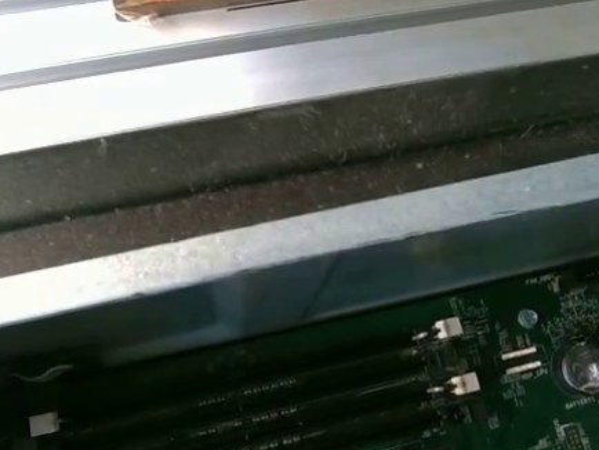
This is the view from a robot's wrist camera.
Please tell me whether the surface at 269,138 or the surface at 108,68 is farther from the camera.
surface at 108,68

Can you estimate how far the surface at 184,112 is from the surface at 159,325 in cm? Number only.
13

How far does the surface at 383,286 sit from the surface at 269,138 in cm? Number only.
12

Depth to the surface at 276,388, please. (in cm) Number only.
20

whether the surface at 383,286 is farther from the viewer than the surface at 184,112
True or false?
False

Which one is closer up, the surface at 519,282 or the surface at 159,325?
surface at 159,325

